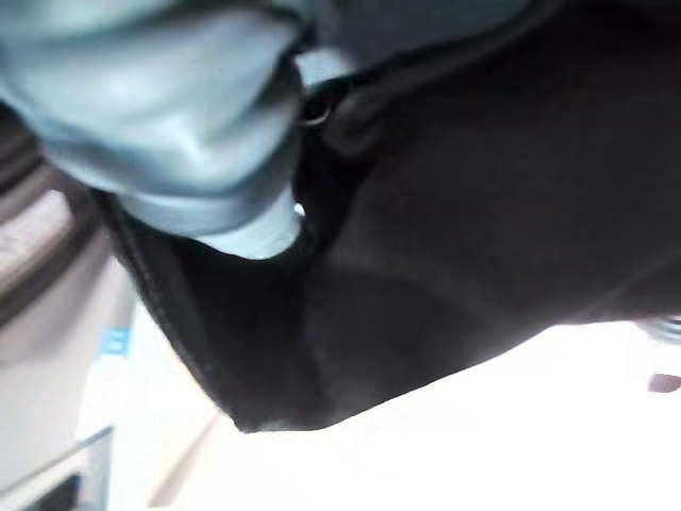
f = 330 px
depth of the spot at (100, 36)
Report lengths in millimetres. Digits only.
43
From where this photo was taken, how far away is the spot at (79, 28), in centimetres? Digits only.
4.2
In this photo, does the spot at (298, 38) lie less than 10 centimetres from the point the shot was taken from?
yes
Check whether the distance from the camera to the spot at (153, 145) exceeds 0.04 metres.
yes
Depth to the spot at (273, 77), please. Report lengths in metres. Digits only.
0.064
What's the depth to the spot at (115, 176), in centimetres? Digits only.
6.8
